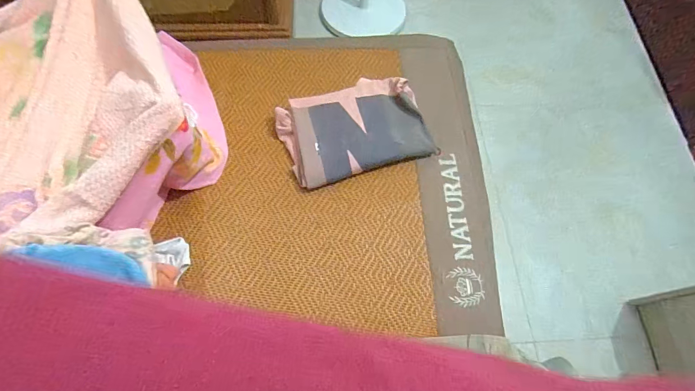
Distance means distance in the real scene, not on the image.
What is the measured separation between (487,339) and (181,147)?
0.502 m

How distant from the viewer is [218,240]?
551 millimetres

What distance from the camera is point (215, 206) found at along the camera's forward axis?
57.2 centimetres

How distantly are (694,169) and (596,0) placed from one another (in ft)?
2.402

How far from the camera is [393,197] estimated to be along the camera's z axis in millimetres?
592

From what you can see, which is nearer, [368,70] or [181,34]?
[368,70]

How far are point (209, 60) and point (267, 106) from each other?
0.490ft

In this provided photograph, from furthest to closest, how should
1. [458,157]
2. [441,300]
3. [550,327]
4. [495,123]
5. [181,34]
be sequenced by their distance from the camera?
1. [495,123]
2. [181,34]
3. [550,327]
4. [458,157]
5. [441,300]

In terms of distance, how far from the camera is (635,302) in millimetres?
1048

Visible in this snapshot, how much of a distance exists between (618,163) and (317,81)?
1106mm

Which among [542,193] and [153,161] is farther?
[542,193]

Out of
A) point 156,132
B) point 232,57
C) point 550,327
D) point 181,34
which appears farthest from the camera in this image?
point 181,34

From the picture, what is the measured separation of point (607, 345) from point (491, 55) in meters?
1.132

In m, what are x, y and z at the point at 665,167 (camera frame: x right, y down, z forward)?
(1.150, -0.100, 1.310)

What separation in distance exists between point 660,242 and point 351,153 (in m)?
1.202

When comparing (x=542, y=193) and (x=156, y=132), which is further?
(x=542, y=193)

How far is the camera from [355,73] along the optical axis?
70.8 cm

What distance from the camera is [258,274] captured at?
54.0cm

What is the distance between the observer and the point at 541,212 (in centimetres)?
123.0

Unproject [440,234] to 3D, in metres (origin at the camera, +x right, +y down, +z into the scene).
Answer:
(0.146, 0.062, 0.570)

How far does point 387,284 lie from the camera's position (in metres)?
0.538

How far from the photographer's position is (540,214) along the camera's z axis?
123.1 cm

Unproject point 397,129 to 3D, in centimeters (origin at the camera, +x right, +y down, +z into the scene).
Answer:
(8.6, -11.3, 62.1)
